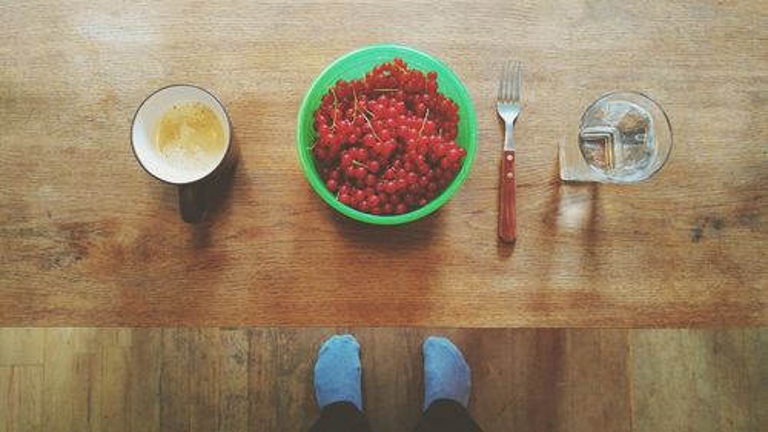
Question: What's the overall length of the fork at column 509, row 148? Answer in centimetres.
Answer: 20 cm

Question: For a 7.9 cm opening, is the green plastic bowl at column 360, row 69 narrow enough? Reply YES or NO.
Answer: NO

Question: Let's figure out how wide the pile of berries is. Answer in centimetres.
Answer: 16 cm

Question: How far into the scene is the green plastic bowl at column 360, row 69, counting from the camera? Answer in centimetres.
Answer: 92 cm

